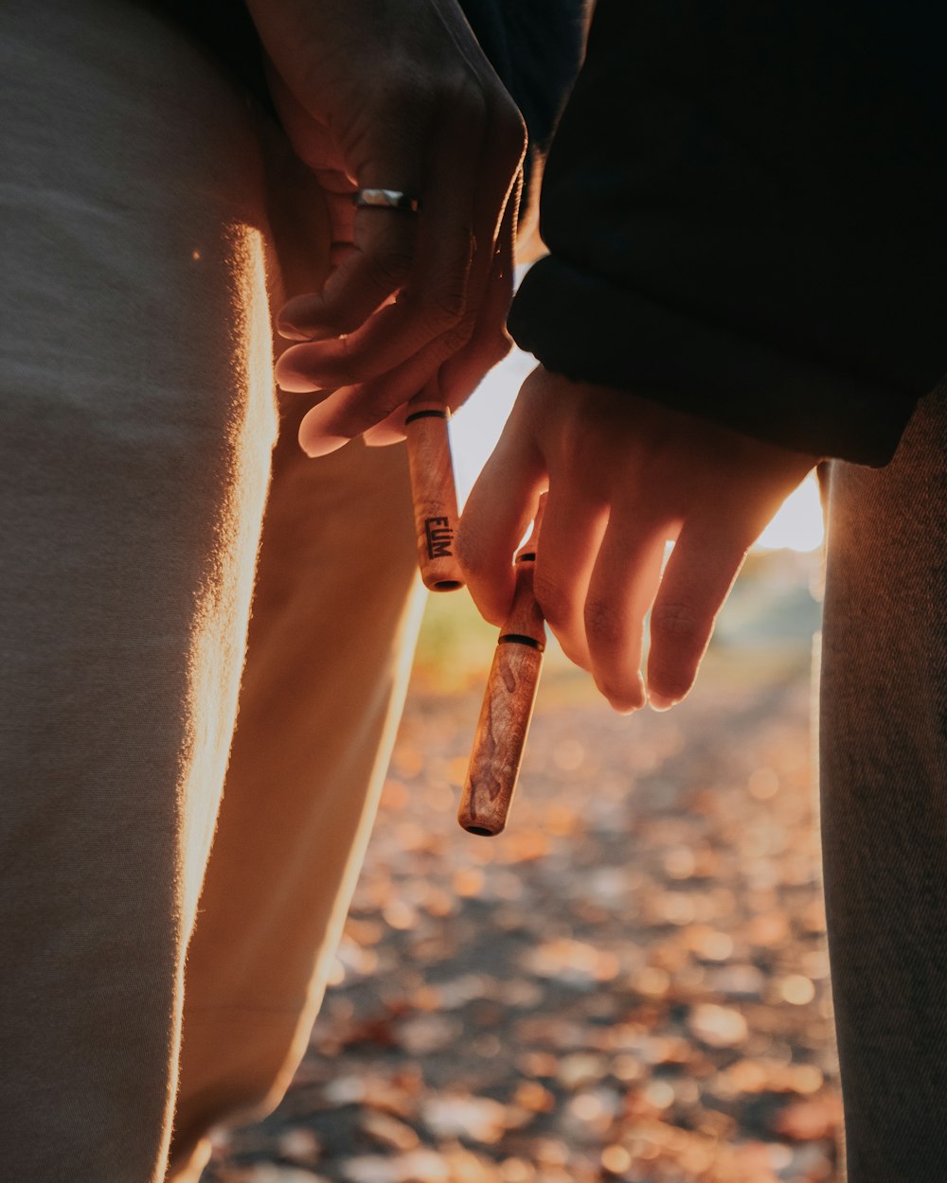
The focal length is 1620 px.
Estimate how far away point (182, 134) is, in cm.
47.1
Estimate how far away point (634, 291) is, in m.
0.415
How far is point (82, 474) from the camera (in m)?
0.419
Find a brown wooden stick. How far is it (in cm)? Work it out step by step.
Pixel: (507, 704)
Edges: (481, 832), (544, 496)
Apparent span = √((544 - 481)² + (832 - 496)²) = 342 px
Physical span ≈ 10.0 cm
Distance = focal length · physical span / apparent span = 1620 · 10.0 / 342 = 47.4 cm
